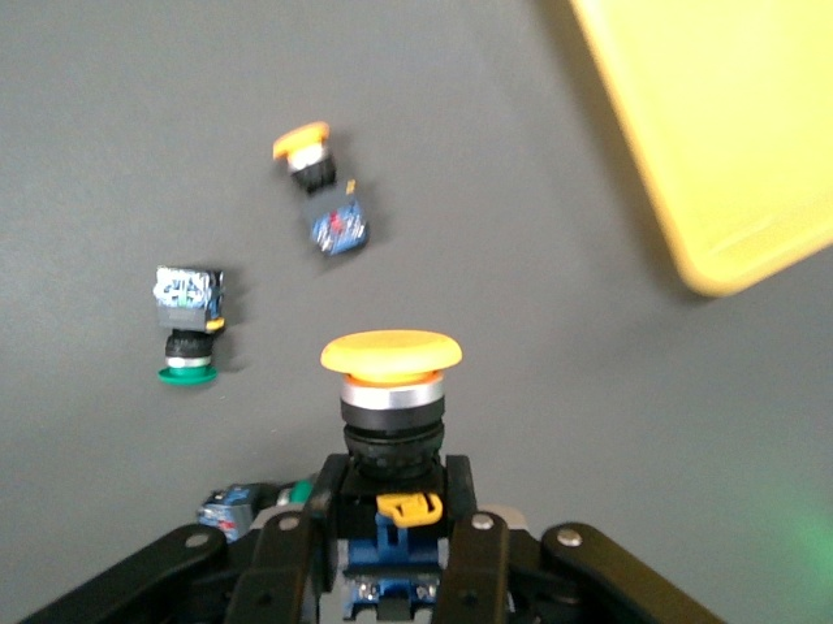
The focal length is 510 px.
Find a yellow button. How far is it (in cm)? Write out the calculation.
Position in the image: (385, 356)
Edges: (320, 357), (461, 357)
Span in pixels = 461 - 320 = 141 px
True span: about 3.9 cm
Depth = focal length * true span / span in pixels = 510 * 3.9 / 141 = 14.1 cm
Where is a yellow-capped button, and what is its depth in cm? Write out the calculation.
Position in the image: (409, 510)
Edges: (379, 512), (442, 509)
Span in pixels = sqrt((442 - 379)^2 + (512 - 509)^2) = 63 px
True span: about 1.6 cm
Depth = focal length * true span / span in pixels = 510 * 1.6 / 63 = 13.0 cm
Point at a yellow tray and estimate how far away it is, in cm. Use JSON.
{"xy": [719, 85], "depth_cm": 34.5}
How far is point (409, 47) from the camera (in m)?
0.334
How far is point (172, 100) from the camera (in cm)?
33.3
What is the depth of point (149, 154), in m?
0.340
